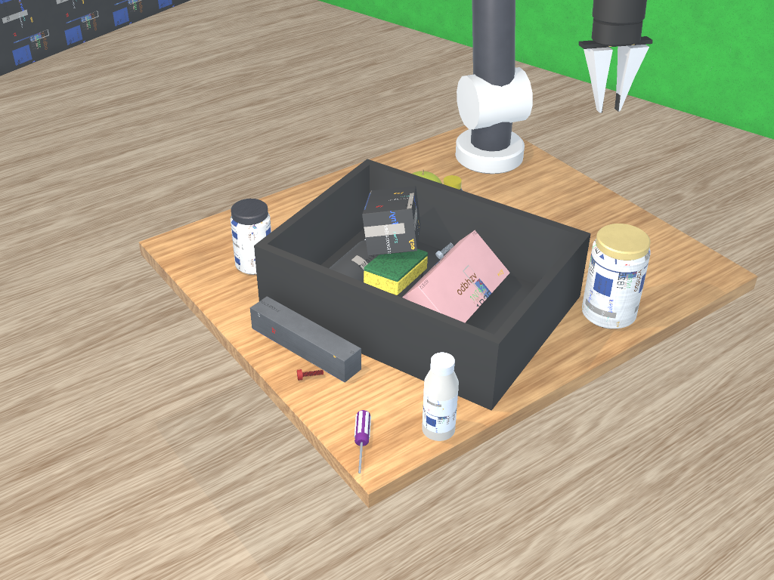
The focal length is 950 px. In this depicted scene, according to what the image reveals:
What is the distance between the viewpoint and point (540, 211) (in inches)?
66.44

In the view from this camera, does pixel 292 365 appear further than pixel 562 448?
No

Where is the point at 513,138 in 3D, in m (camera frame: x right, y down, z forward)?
(0.242, -0.290, 1.825)

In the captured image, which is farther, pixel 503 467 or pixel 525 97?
pixel 503 467

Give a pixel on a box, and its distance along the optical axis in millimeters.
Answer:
[460, 279], 1415 millimeters

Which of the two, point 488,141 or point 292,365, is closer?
point 292,365

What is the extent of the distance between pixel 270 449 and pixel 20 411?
0.67 metres

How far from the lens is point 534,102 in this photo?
3.87 meters

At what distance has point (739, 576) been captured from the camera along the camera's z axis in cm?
208.8

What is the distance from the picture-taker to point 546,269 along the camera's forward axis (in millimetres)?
1489

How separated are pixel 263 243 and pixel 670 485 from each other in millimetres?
1354

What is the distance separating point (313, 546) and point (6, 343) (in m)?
1.13

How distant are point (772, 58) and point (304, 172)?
1765 millimetres

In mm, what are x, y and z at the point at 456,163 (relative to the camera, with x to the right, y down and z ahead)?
(133, -241, 1818)

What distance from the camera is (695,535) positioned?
2.17m

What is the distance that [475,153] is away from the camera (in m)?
1.78

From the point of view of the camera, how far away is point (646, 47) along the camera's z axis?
1346 millimetres

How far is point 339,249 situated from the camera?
1585mm
